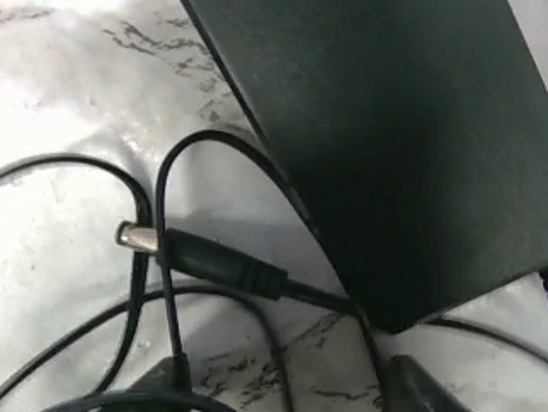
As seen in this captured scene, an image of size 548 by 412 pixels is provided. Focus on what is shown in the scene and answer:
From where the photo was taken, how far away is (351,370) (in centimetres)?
14.9

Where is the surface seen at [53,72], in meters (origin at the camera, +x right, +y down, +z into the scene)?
(-0.044, -0.026, 0.140)

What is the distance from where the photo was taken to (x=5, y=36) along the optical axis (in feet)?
0.457

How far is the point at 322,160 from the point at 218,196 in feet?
0.123

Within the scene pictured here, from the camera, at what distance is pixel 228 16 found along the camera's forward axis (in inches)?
4.30

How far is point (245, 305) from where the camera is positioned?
0.147 m

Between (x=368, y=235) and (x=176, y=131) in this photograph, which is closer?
(x=368, y=235)

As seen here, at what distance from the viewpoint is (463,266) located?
113 millimetres

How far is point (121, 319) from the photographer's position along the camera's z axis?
0.149 m

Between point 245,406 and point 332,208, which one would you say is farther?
point 245,406

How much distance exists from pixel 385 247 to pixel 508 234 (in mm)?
21

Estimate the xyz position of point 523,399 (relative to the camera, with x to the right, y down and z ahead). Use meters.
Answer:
(0.058, 0.045, 0.148)

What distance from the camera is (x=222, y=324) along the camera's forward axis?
0.148 metres

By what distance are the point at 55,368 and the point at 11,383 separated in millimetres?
11

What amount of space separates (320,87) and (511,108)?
3.1 cm

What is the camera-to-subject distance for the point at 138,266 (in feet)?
0.481

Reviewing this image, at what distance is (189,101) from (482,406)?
0.094 m

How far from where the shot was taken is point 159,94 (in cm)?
14.0

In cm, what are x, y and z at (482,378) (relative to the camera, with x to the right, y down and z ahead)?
(4.8, 4.0, 14.7)

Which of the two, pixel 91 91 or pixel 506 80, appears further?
pixel 91 91

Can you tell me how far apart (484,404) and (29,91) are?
0.120 metres
